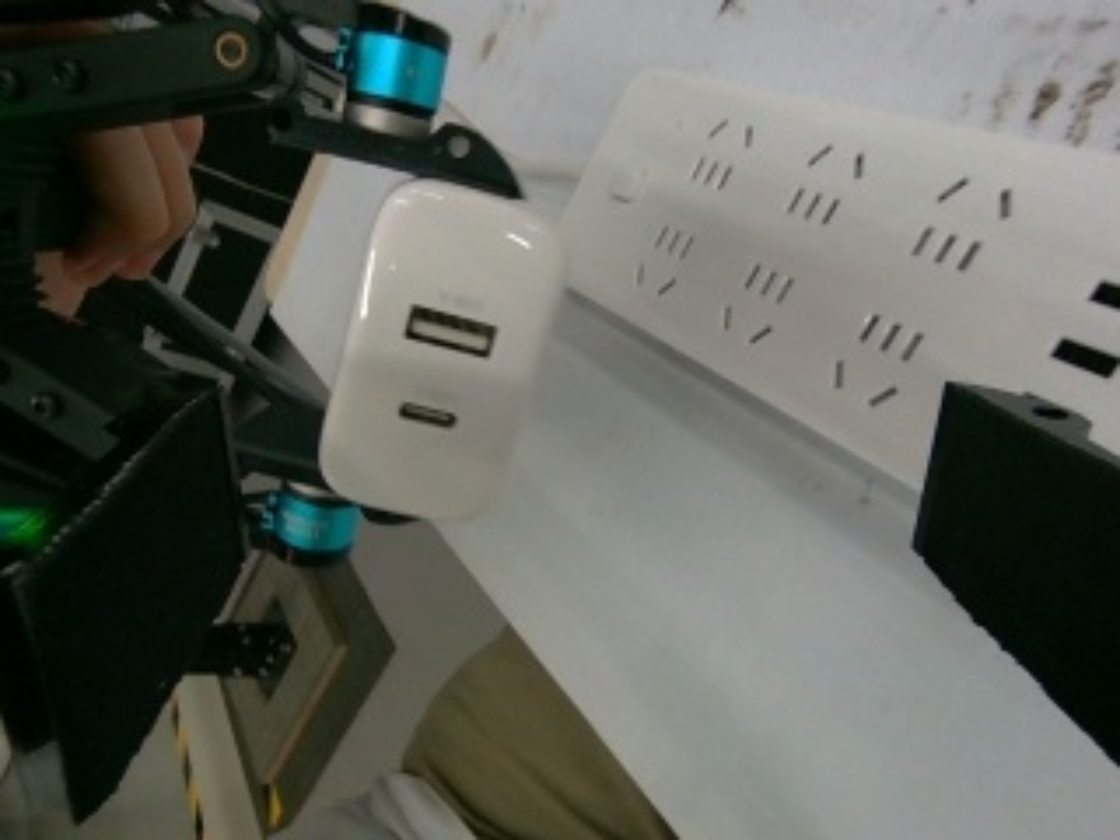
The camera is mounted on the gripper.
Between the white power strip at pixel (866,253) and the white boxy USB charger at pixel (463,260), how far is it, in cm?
14.8
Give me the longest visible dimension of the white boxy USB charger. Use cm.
4.8
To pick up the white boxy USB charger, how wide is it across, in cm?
2.7
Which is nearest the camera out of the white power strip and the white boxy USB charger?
white boxy USB charger
